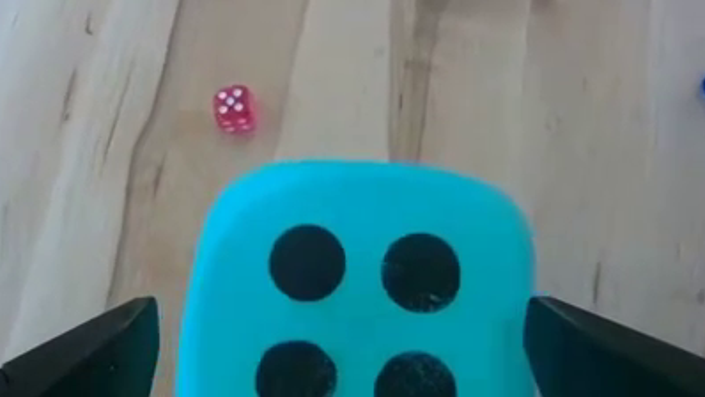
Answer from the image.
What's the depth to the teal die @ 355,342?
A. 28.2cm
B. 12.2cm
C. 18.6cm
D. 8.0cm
B.
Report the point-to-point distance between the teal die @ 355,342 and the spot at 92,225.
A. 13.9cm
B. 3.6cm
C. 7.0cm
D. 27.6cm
A.
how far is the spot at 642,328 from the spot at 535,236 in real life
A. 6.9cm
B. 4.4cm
B.
